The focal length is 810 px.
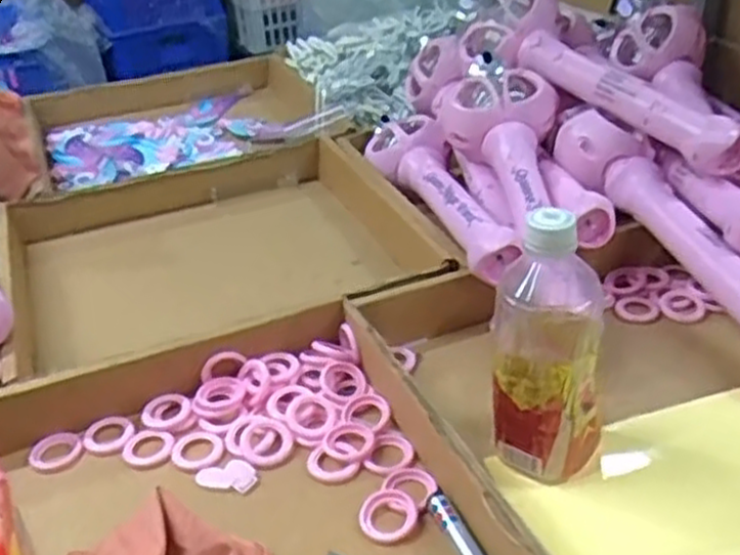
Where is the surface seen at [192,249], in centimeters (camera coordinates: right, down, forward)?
(-18.4, -2.9, 83.9)

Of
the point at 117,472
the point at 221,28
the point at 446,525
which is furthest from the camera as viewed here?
the point at 221,28

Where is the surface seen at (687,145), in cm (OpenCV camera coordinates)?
(28.7, -11.9, 72.7)

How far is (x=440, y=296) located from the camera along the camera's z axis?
0.717m

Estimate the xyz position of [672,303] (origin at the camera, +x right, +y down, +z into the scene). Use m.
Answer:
(0.270, 0.023, 0.716)

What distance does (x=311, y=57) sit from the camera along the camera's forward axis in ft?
3.939

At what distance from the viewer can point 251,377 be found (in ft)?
2.085

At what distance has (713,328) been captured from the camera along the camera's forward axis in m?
0.691

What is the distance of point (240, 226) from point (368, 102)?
288 mm

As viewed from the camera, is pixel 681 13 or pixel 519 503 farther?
pixel 681 13

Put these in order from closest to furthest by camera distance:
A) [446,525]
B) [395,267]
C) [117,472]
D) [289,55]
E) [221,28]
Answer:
1. [446,525]
2. [117,472]
3. [395,267]
4. [289,55]
5. [221,28]

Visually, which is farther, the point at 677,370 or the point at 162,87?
the point at 162,87

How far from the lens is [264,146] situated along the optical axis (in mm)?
1021

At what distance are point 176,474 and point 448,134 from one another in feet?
1.417

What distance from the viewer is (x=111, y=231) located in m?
0.884

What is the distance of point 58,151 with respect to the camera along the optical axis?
1050 mm

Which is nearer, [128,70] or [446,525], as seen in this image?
[446,525]

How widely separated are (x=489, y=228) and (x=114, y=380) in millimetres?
329

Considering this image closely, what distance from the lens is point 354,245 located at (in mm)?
846

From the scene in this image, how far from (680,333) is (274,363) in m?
0.343

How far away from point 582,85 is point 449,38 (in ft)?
0.658

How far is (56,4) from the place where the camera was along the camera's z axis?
1427 millimetres

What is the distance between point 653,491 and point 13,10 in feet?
4.647
